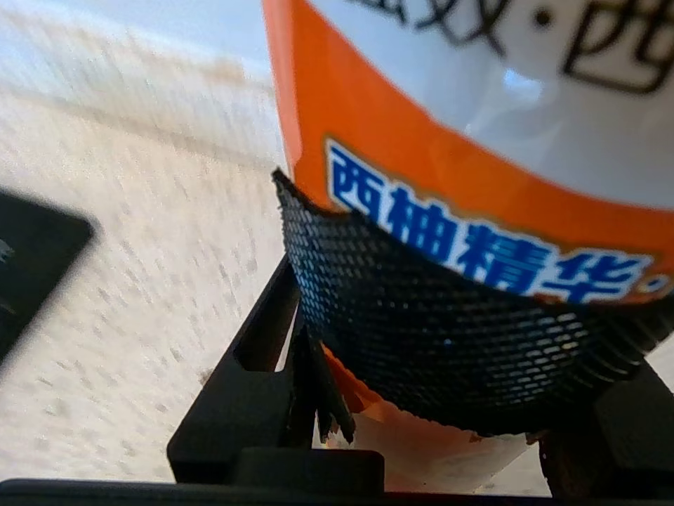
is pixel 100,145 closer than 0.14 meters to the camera No.
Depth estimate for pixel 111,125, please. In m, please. ~0.226 meters.
